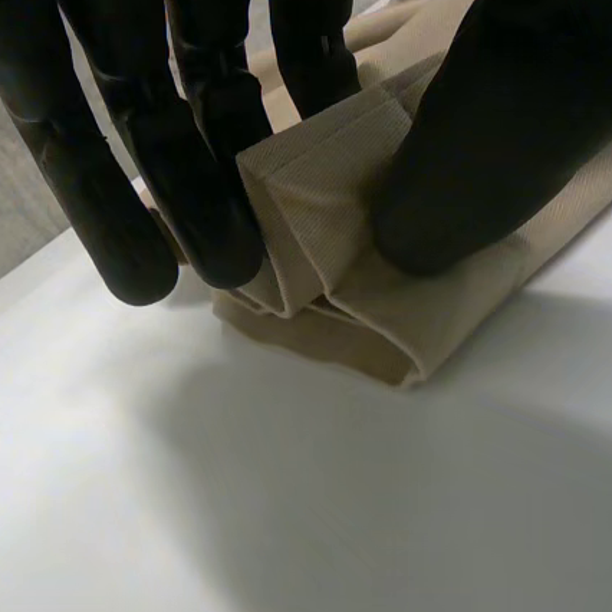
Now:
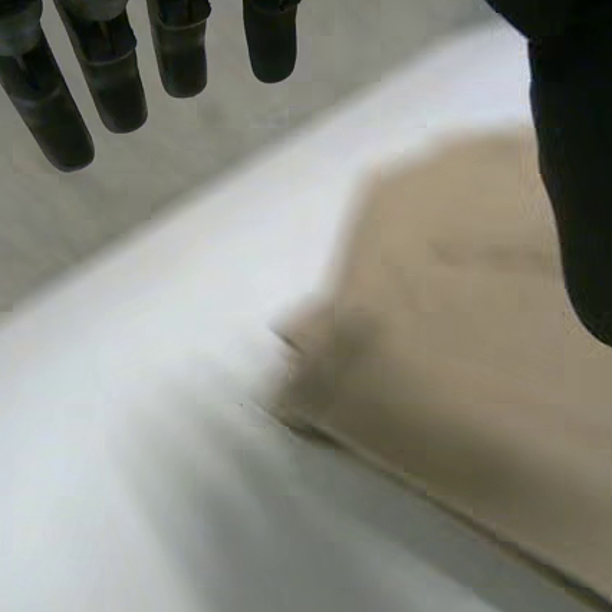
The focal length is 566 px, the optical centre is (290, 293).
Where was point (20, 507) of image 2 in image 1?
out of view
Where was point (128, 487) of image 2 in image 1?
[94, 458]
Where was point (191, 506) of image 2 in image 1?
[182, 465]
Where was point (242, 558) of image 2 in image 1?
[262, 522]
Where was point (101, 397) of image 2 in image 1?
[61, 361]
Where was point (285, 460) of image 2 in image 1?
[311, 379]
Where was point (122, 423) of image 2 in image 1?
[88, 384]
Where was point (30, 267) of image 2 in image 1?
out of view
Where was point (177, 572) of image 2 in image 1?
[164, 560]
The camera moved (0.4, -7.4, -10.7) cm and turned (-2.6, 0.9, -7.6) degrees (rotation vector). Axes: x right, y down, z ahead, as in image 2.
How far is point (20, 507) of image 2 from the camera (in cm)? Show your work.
Match in image 1: out of view, so can't triangulate
Estimated depth ~ 36.8 cm
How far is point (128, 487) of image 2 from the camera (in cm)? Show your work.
Match in image 1: (94, 458)
Lens distortion: small
Without the rotation = (94, 458) rotated by (2.6, -0.9, 7.6) degrees = (68, 404)
Disparity in y = 404 - 487 = -83 px
Pixels from centre = 404 - 293 = 111 px
Depth = (focal length * move down - pixels from centre * move ahead) / disparity = (566 * (-7.4) - 111 * (-10.7)) / (-83) = (-4188.4 - (-1187.7)) / (-83) = -3000.7 / (-83) = 36.2 cm
